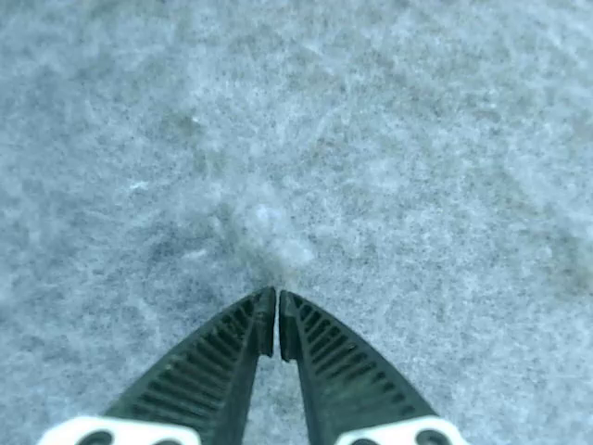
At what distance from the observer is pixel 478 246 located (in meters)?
0.14

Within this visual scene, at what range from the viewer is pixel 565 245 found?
0.455 feet

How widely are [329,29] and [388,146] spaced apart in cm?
4.7

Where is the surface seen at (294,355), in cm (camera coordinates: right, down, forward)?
(-0.3, 3.4, 10.9)

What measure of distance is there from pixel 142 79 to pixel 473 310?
0.440 ft

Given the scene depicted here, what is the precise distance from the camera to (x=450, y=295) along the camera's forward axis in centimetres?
13.6

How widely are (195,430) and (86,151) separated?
0.10 m

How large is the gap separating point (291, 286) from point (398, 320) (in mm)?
36

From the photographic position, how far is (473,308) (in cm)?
13.6

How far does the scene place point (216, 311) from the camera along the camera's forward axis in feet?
0.43

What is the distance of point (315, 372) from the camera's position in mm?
91

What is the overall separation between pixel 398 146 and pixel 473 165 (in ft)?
0.09

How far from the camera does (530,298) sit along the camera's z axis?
0.447 ft

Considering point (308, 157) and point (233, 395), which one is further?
point (308, 157)

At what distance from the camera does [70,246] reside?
5.27 inches

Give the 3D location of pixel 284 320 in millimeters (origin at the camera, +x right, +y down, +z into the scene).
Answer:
(-6, 26, 112)

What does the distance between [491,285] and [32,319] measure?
0.15 m

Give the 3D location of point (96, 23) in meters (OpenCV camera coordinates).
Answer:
(-0.073, -0.069, 0.145)

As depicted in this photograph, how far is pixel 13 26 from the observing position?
14.4 centimetres

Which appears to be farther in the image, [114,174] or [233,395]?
[114,174]
